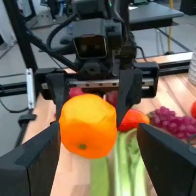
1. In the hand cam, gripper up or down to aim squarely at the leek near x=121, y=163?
down
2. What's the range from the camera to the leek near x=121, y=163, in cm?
37.0
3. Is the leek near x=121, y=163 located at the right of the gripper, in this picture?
yep
